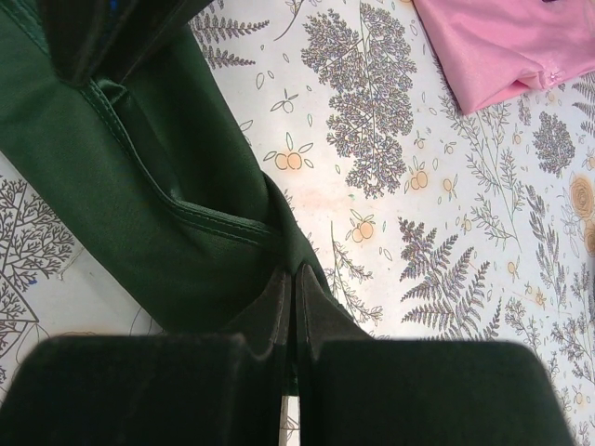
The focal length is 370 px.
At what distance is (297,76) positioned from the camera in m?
0.212

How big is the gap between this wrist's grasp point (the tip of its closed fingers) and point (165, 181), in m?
0.065

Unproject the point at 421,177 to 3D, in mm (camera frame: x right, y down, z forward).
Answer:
(84, -34, 247)

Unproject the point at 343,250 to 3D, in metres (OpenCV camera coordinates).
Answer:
(0.027, 0.014, 0.214)

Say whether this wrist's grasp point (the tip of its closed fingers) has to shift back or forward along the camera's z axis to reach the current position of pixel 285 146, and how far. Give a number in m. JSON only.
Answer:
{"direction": "forward", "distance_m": 0.055}

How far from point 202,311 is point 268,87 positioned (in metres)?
0.126

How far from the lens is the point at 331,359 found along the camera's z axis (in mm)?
34

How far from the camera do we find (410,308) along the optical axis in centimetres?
23.2

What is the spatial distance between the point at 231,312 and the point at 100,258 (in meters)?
0.056

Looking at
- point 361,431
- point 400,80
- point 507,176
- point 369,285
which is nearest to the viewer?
point 361,431

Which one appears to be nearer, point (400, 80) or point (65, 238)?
point (65, 238)

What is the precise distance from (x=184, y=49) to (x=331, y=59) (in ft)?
0.325

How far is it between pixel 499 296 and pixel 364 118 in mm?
167

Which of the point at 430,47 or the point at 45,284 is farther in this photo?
the point at 430,47

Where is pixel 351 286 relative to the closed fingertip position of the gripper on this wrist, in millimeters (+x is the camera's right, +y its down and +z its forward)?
(33, 16, 65)

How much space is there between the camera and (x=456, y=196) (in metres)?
0.261

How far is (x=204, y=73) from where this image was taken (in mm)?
162

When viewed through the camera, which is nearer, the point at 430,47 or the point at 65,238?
the point at 65,238

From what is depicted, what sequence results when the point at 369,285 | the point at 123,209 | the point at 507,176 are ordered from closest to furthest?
the point at 123,209
the point at 369,285
the point at 507,176

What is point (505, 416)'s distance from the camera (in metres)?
0.029

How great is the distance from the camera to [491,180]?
280 mm

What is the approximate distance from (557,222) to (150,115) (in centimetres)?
33.1

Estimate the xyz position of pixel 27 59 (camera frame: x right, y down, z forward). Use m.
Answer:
(-0.107, -0.066, 0.143)

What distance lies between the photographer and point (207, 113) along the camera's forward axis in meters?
0.159

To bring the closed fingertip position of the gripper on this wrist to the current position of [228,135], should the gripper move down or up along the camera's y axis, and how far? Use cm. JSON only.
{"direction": "up", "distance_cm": 5.9}

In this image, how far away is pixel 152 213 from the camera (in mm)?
147

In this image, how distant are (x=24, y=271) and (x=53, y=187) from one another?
0.037 m
